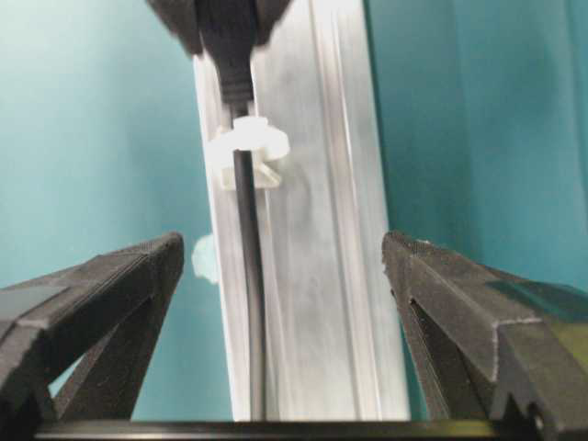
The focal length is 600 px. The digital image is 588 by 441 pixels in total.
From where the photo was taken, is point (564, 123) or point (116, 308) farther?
point (564, 123)

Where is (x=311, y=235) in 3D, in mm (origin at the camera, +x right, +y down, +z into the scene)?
(7, 2, 206)

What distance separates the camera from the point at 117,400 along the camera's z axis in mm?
122

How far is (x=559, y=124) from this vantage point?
0.238m

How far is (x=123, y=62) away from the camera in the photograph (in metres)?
0.225

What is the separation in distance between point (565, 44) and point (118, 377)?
214mm

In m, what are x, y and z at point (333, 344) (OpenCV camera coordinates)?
(0.015, 0.040, 0.205)

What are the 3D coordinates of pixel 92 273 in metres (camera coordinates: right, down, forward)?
(-0.036, 0.008, 0.109)

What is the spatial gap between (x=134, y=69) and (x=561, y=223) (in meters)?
0.177

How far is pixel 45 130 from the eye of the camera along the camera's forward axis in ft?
0.730

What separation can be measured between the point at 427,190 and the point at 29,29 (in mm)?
162

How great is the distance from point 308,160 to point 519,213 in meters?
0.092

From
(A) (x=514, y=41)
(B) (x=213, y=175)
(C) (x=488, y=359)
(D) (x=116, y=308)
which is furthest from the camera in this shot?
(A) (x=514, y=41)

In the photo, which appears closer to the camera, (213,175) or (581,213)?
(213,175)

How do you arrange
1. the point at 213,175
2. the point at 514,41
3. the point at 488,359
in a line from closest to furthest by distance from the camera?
1. the point at 488,359
2. the point at 213,175
3. the point at 514,41

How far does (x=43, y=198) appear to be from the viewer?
0.222m

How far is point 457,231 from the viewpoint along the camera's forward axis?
234mm

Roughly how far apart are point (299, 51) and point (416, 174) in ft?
0.218

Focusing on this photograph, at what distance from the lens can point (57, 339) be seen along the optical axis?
0.282ft

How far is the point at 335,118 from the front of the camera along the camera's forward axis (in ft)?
0.677

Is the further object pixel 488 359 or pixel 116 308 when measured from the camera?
pixel 116 308

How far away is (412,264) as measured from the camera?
128mm

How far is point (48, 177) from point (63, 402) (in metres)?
0.135
